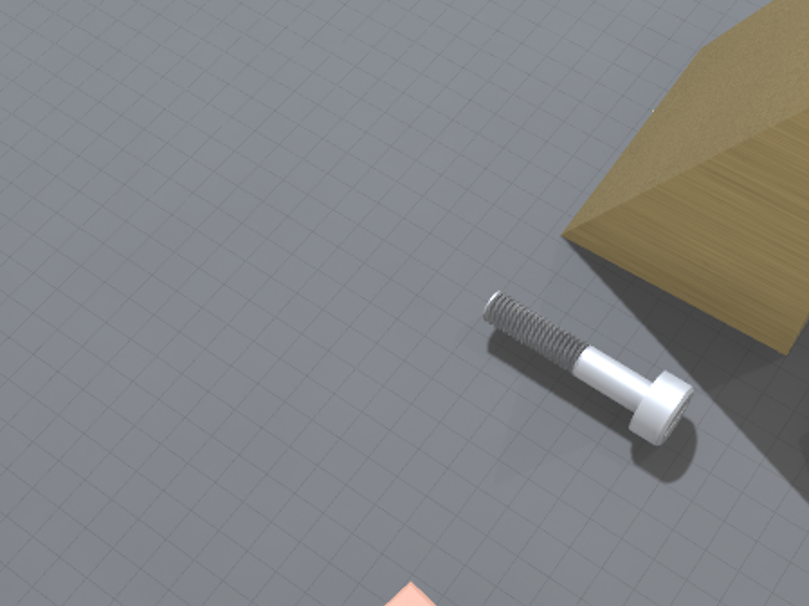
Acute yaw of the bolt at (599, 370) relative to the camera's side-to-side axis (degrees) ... 37°
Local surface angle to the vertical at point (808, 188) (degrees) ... 0°
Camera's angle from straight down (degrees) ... 31°
